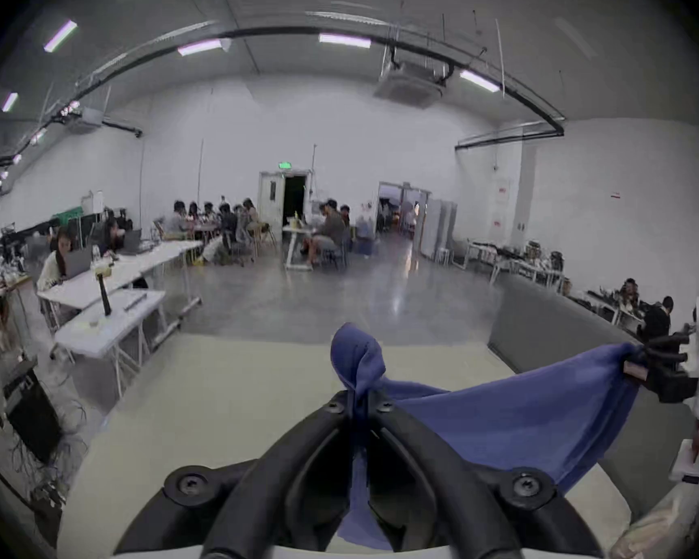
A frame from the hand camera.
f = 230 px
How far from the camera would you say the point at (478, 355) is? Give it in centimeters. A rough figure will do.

125 centimeters

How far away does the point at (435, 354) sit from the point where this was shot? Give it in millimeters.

1248 millimeters

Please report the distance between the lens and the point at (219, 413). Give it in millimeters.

696 millimeters

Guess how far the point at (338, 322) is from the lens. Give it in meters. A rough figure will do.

2.57 meters

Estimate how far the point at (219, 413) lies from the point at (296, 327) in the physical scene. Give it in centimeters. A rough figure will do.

169 centimeters

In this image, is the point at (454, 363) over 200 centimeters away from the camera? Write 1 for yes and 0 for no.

0

